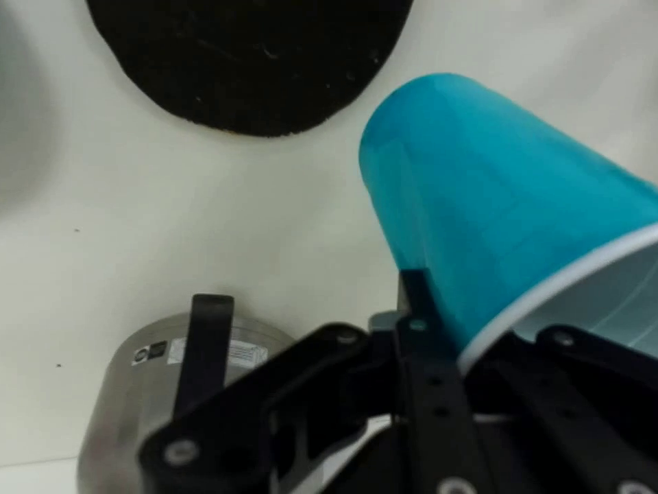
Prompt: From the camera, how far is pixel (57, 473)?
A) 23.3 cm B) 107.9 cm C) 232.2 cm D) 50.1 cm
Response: D

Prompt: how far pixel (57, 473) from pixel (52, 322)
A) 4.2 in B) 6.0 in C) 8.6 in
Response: C

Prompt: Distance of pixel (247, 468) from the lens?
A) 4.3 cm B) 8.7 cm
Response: B

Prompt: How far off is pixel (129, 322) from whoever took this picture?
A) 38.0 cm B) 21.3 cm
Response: A

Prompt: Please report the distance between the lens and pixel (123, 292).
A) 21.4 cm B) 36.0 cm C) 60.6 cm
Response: B

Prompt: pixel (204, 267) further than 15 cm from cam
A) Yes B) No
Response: A

